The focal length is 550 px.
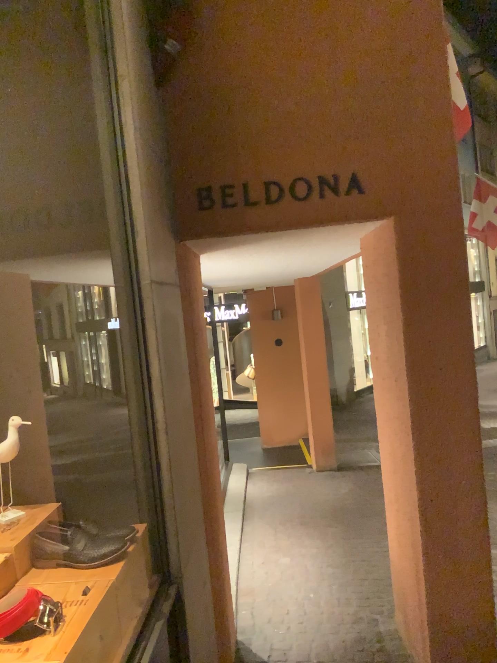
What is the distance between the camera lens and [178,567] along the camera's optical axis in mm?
1873

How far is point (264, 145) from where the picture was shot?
2318mm

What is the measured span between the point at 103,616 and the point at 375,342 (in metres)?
1.85

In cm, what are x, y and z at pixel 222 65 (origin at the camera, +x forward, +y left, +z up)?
(230, 10, 108)

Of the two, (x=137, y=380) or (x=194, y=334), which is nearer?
(x=137, y=380)

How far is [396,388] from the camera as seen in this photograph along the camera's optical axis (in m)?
2.41

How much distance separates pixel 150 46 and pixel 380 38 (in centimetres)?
95

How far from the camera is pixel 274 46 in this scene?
2303mm

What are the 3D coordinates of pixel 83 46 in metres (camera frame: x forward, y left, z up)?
(1.79, 0.53, 0.90)

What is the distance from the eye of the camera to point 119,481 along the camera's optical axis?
6.07ft

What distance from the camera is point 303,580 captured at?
3.75 meters

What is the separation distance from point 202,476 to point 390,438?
904 millimetres

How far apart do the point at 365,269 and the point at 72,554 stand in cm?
196

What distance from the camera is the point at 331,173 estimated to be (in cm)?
232

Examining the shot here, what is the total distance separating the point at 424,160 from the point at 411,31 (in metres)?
0.54

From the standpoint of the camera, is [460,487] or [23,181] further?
[460,487]

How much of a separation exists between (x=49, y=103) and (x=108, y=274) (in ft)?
1.93

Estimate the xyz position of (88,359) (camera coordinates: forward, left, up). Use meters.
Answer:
(1.83, 0.53, -0.12)

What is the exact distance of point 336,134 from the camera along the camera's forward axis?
2314 mm

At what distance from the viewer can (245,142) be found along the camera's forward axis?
2.32 metres
